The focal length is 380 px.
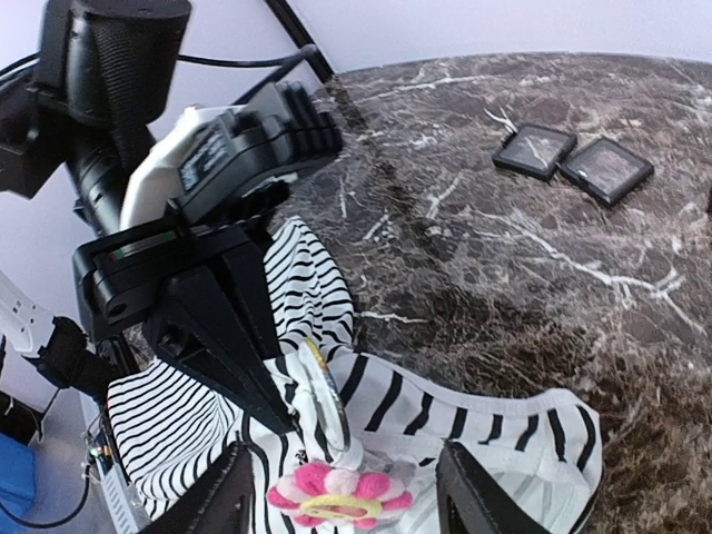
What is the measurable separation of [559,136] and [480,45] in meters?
0.300

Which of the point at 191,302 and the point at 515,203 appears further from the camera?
the point at 515,203

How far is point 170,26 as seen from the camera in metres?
0.124

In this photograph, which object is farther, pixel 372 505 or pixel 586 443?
pixel 586 443

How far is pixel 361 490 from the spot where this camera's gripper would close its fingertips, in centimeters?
6.8

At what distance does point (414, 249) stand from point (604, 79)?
336 millimetres

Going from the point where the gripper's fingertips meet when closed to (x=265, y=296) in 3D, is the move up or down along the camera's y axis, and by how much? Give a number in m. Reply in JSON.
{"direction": "up", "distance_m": 0.040}

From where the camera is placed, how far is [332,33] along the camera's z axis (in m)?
0.713

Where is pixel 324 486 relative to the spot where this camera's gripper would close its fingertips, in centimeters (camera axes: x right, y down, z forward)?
(-1.0, 4.2, 5.2)

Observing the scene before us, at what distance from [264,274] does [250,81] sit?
28.08 inches

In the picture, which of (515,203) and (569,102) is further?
(569,102)

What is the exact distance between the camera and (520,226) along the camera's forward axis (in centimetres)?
31.1

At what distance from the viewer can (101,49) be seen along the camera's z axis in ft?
0.381

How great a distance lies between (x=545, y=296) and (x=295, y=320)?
0.228 meters

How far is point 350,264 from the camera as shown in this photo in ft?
1.283

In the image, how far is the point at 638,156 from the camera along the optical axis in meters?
0.271

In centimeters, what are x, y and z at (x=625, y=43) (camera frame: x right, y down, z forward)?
(38.0, -30.4, 35.8)

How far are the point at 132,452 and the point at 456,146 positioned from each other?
20.15 inches

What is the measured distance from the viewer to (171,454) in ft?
1.077

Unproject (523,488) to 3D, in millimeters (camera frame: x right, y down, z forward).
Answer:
(100, 124, 173)

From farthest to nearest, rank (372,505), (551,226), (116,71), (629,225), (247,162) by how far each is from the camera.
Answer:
(551,226)
(629,225)
(372,505)
(116,71)
(247,162)

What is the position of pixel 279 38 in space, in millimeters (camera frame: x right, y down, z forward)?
(-150, -521, 751)

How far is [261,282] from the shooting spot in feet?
0.523

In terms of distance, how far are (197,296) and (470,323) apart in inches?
8.44

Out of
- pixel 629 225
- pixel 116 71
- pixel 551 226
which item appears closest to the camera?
pixel 116 71

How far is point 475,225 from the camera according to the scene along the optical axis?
33.8cm

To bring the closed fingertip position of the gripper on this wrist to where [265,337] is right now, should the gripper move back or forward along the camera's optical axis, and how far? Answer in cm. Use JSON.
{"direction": "forward", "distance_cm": 5.9}
